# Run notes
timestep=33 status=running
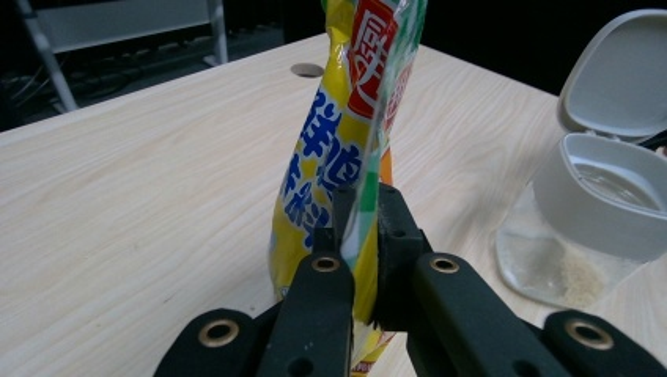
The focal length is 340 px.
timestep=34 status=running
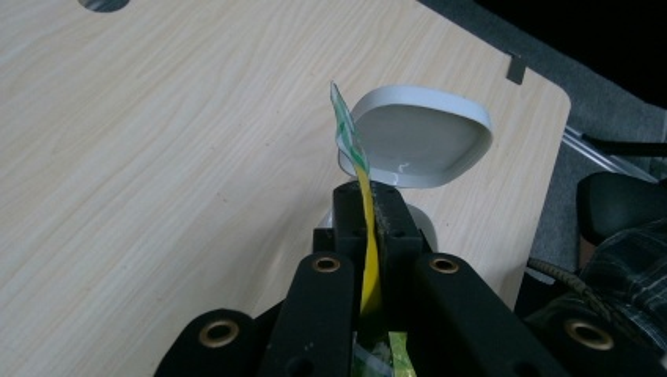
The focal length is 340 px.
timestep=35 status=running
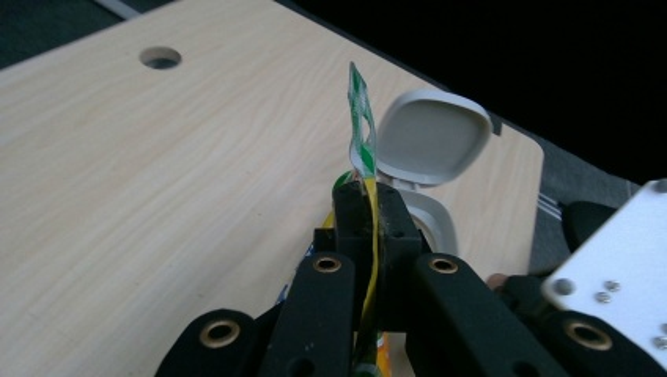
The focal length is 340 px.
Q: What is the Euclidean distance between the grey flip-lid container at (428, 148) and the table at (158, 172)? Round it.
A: Approximately 26 cm.
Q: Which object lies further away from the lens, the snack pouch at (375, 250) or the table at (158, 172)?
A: The table.
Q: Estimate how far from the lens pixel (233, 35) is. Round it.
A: Approximately 50 cm.
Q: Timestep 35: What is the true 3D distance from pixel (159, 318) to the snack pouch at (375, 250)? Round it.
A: Approximately 25 cm.
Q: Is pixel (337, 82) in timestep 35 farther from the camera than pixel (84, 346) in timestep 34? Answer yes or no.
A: Yes.
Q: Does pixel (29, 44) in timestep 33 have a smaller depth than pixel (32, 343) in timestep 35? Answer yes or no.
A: No.
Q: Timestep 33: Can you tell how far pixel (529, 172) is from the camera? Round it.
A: Approximately 37 cm.
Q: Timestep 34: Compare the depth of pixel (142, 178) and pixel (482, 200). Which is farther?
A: Pixel (482, 200).
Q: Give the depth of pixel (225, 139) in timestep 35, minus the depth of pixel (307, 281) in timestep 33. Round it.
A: 32 cm.
